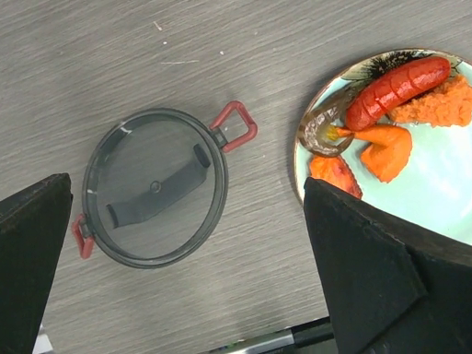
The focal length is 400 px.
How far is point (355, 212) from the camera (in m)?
0.105
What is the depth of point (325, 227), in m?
0.125
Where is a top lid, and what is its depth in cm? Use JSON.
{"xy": [156, 174], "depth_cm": 39.5}
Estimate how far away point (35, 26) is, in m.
0.399
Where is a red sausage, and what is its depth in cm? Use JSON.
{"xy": [416, 76], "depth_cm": 32.7}
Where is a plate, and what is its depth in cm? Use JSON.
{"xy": [454, 190], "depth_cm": 36.7}
